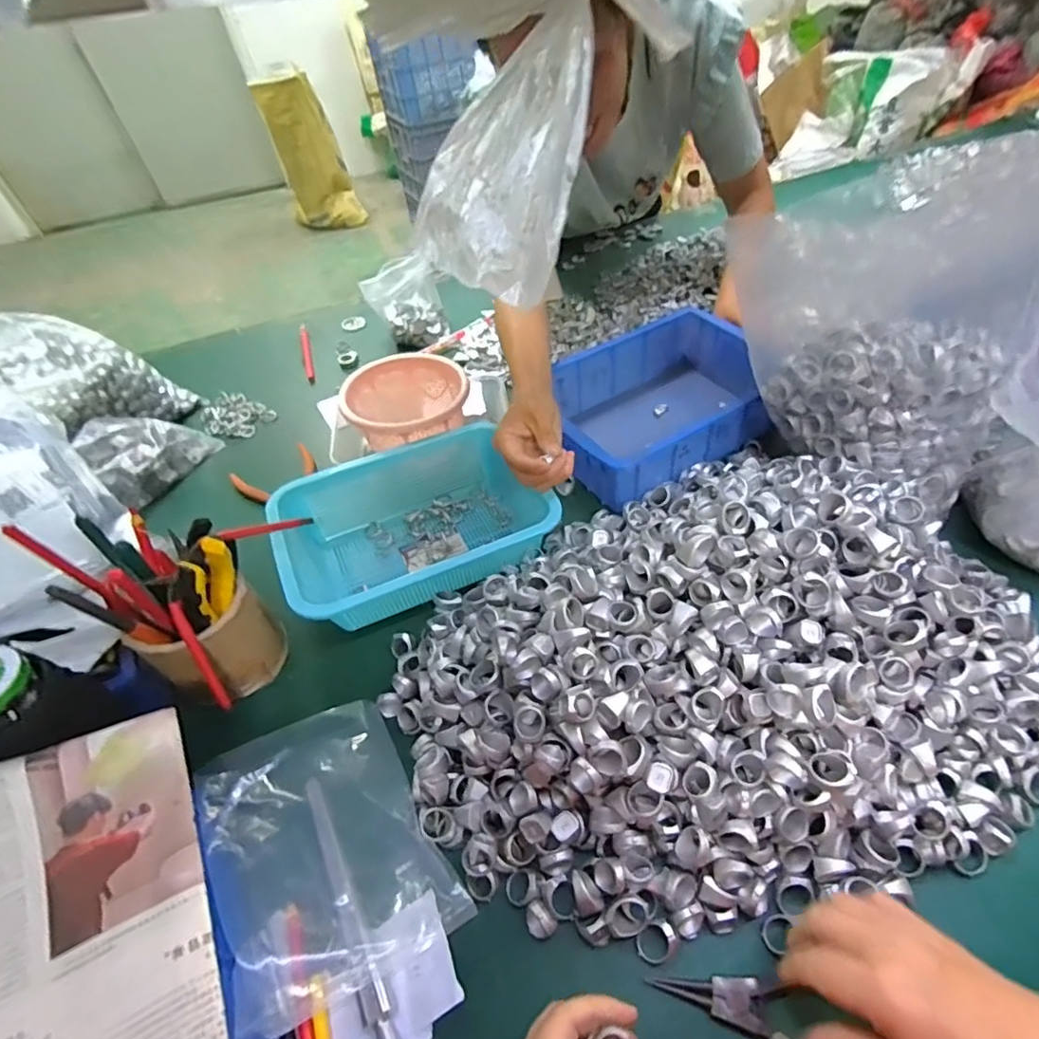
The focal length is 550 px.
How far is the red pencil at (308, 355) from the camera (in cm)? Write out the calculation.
Edges: (302, 325), (311, 384)
Real size across the line of sight: about 9.3 cm
Apparent size = sqrt((311 - 302)^2 + (384 - 325)^2) = 60 px
Depth = focal length * real size / apparent size = 550 * 9.3 / 60 = 85.2 cm
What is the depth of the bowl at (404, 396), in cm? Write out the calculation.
Edges: (338, 395), (468, 395)
Real size across the line of sight: about 16.1 cm
Apparent size = 468 - 338 = 130 px
Depth = focal length * real size / apparent size = 550 * 16.1 / 130 = 68.1 cm
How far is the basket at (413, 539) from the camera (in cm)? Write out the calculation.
Edges: (283, 591), (559, 499)
Real size across the line of sight: about 31.2 cm
Apparent size = sqrt((559 - 283)^2 + (591 - 499)^2) = 291 px
Depth = focal length * real size / apparent size = 550 * 31.2 / 291 = 59.0 cm
